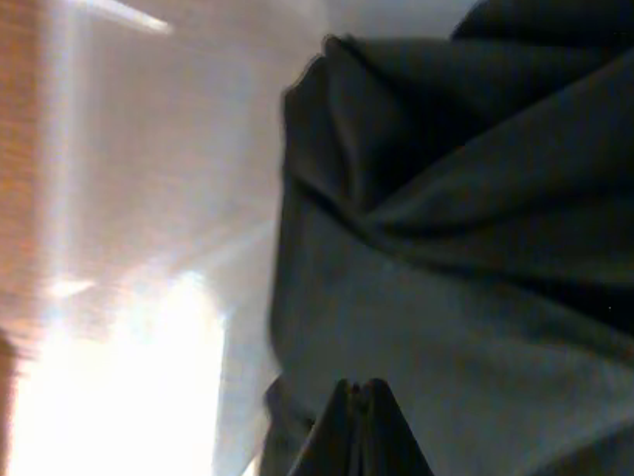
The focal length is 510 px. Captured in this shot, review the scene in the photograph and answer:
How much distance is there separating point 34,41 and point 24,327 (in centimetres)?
14.2

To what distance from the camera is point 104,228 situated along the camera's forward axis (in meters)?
0.256

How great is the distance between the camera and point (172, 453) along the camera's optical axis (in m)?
0.271

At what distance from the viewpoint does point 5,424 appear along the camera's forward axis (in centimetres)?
28.7

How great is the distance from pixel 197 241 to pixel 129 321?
56mm

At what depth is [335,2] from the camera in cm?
21.6

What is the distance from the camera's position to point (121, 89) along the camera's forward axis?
0.241 m

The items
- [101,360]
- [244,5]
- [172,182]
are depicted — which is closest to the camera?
[244,5]

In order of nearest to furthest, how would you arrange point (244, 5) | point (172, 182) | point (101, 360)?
point (244, 5) < point (172, 182) < point (101, 360)

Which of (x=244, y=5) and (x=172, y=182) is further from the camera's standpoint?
(x=172, y=182)

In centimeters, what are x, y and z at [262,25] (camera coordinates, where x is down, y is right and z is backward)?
(-9.4, -2.4, -22.4)

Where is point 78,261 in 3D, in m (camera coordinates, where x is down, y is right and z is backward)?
(0.011, -0.117, -0.261)

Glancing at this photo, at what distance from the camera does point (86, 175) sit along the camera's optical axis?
0.252 m

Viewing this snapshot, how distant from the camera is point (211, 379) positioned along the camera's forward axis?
0.852ft

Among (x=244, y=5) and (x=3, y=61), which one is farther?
(x=3, y=61)

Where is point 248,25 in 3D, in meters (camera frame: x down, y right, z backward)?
(-0.094, -0.030, -0.225)

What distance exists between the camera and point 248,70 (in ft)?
0.750

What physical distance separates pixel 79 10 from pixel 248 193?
0.372ft

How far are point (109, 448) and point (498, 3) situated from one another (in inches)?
11.39

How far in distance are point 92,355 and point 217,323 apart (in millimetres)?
70

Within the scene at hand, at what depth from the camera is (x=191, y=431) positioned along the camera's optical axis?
10.52 inches

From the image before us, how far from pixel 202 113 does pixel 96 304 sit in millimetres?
110

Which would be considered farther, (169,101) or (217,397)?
(217,397)
